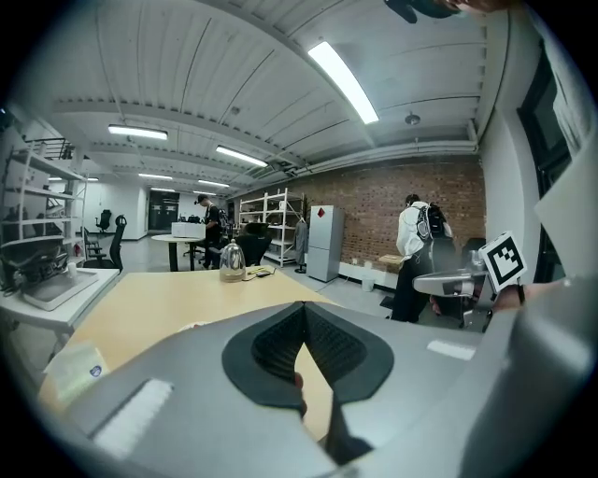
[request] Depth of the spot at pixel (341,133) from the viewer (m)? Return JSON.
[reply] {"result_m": 2.20}
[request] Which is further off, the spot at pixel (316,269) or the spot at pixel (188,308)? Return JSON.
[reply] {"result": "spot at pixel (316,269)"}
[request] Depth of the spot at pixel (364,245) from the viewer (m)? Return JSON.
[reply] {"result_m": 2.66}
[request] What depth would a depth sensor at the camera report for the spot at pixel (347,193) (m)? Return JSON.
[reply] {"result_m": 2.92}
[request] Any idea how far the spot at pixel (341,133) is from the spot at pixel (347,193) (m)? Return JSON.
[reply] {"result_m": 1.24}
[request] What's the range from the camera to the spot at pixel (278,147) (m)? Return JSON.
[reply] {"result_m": 2.86}
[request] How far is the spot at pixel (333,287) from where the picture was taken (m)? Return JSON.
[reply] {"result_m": 2.49}
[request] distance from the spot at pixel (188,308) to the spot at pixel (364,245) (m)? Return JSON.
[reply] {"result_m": 2.82}
